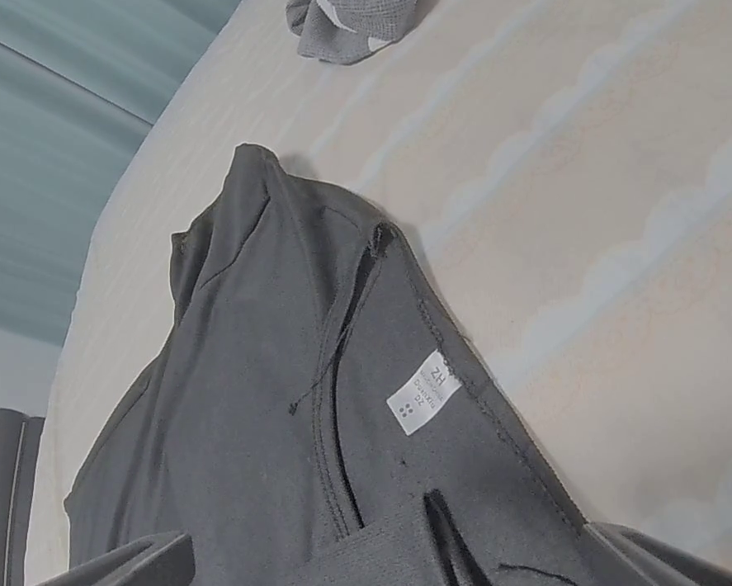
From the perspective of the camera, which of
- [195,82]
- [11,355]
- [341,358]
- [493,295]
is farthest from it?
[11,355]

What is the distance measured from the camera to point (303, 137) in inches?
13.14

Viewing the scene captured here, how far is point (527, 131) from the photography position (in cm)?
17.9

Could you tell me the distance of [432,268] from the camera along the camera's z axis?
0.625 feet

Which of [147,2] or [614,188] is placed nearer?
[614,188]

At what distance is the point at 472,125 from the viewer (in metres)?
0.206

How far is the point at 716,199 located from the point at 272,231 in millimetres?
248

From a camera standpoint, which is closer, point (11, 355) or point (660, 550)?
point (660, 550)

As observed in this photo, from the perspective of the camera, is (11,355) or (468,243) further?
(11,355)

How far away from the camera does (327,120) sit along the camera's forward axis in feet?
1.037

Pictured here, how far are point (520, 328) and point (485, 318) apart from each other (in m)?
0.016

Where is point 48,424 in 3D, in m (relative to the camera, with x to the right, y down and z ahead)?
(-0.763, 0.301, 0.850)

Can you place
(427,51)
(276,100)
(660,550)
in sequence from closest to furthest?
1. (660,550)
2. (427,51)
3. (276,100)

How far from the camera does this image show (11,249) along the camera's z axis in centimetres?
171.5

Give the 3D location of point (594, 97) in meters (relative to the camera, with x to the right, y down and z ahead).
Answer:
(0.096, -0.084, 0.160)

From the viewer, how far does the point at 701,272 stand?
110 mm

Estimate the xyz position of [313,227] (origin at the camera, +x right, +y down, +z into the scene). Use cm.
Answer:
(-3.1, -3.8, 24.9)

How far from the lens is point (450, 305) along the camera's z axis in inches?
6.93

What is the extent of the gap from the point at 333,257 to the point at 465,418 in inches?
4.74

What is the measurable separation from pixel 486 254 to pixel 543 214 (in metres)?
0.028

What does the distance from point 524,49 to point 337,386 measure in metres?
0.197

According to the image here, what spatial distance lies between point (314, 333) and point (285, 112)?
253 millimetres

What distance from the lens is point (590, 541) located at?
0.251ft
